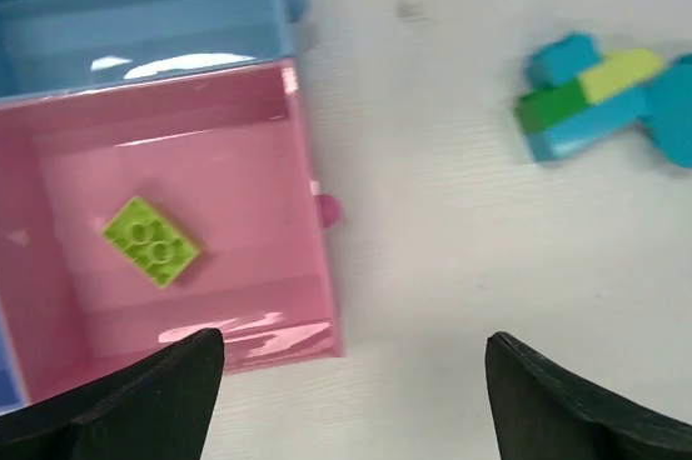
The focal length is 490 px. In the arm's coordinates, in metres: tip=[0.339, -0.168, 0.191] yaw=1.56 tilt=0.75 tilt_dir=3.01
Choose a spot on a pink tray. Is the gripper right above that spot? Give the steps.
Pink tray: pixel (312, 291)
Going straight down, the gripper lands at: (335, 292)
Error right in the image ≈ -0.012 m
Error up in the image ≈ -0.010 m
Image right, in the arm's axes = (cos(yaw), sin(yaw)) = (cos(1.56), sin(1.56)) = (0.011, 1.000)
Image up, in the arm's axes = (-sin(yaw), cos(yaw)) = (-1.000, 0.011)
Move = error right × image right + error up × image up = -0.012 × (0.011, 1.000) + (-0.010) × (-1.000, 0.011) = (0.010, -0.012) m
New position = tip + move = (0.339, -0.168) + (0.010, -0.012) = (0.349, -0.180) m
Length of the move = √(0.010² + (-0.012)²) = 0.016 m
Lined up (within 0.02 m)? 0.016 < 0.02, so yes
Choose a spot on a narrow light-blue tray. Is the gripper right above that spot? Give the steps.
Narrow light-blue tray: pixel (137, 41)
Going straight down, the gripper lands at: (335, 292)
Error right in the image ≈ -0.112 m
Error up in the image ≈ 0.139 m
Image right, in the arm's axes = (cos(yaw), sin(yaw)) = (cos(1.56), sin(1.56)) = (0.011, 1.000)
Image up, in the arm's axes = (-sin(yaw), cos(yaw)) = (-1.000, 0.011)
Move = error right × image right + error up × image up = -0.112 × (0.011, 1.000) + 0.139 × (-1.000, 0.011) = (-0.140, -0.110) m
New position = tip + move = (0.339, -0.168) + (-0.140, -0.110) = (0.199, -0.278) m
Length of the move = √((-0.140)² + (-0.110)²) = 0.178 m
Lined up (within 0.02 m)? 0.178 ≥ 0.02, so no
